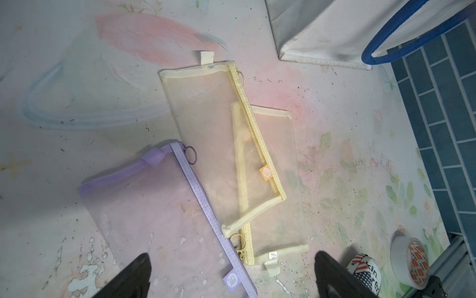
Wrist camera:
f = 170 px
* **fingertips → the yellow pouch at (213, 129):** 182 millimetres.
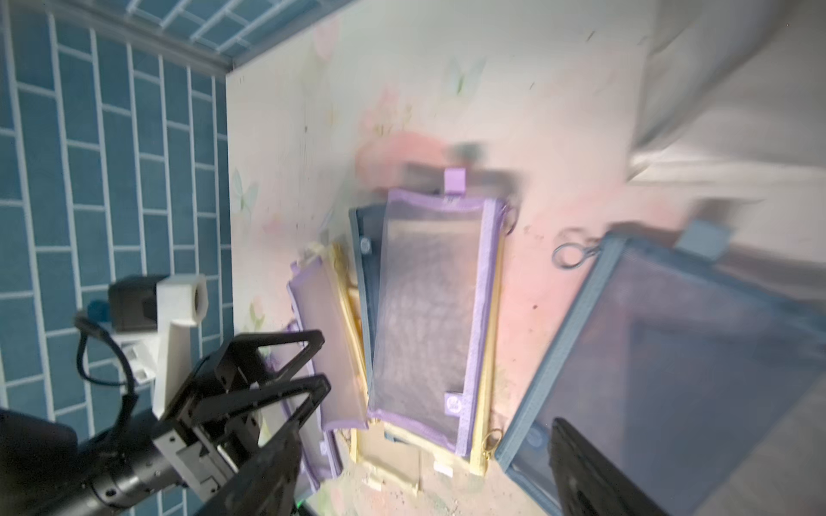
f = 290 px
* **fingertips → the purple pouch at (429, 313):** 197 millimetres.
